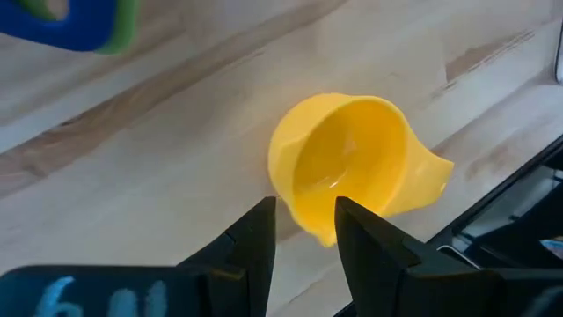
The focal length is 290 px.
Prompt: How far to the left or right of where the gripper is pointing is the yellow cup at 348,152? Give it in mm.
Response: Close to 29 millimetres right.

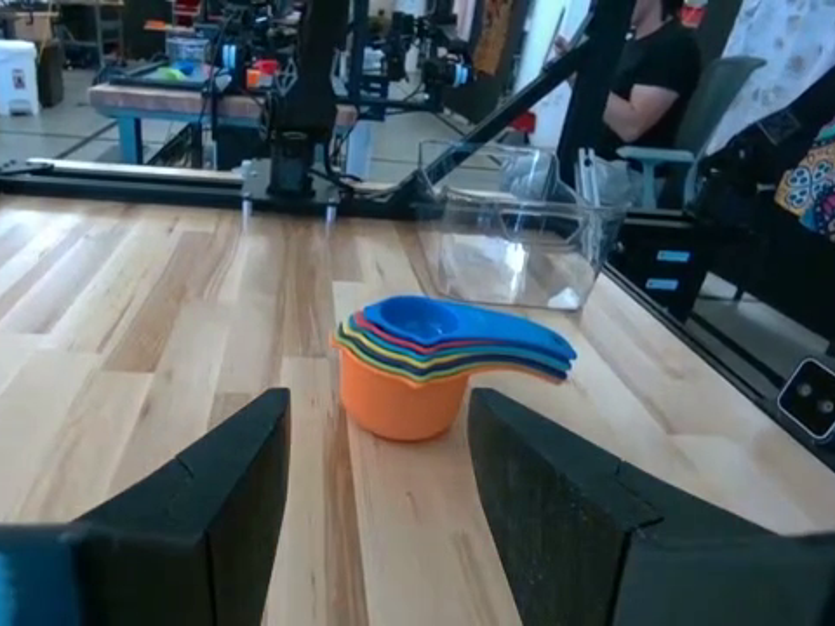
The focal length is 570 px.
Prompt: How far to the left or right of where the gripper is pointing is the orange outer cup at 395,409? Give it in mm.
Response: Close to 25 millimetres right.

